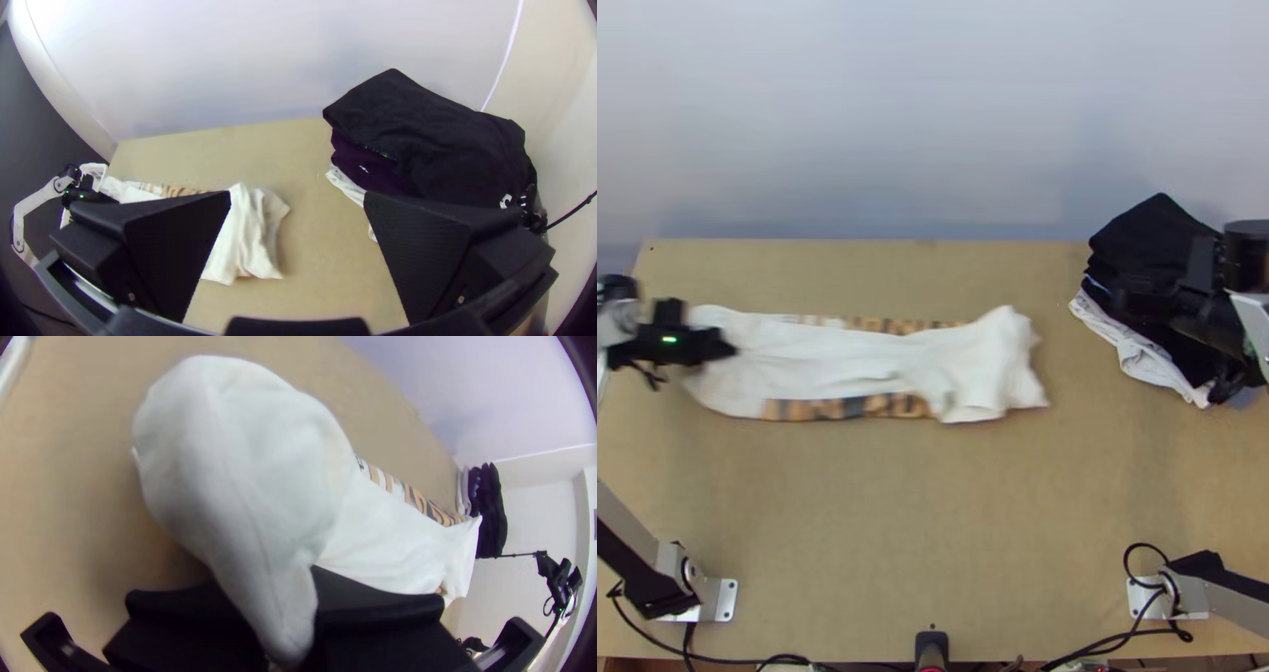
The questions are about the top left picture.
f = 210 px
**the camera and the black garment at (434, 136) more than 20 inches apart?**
no

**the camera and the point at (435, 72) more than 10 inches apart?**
yes

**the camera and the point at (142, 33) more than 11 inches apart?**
yes

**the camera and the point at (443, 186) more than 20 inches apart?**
no

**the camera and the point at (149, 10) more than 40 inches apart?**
no

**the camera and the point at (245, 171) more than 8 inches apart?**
yes

